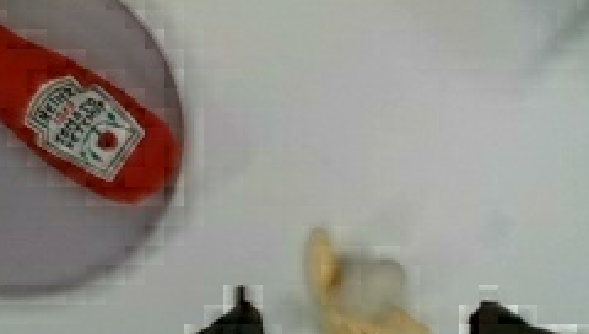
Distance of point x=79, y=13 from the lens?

roughly 23.0 inches

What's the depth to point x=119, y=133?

roughly 21.2 inches

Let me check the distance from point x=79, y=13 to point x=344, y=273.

roughly 11.4 inches

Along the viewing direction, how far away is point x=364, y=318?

roughly 23.2 inches

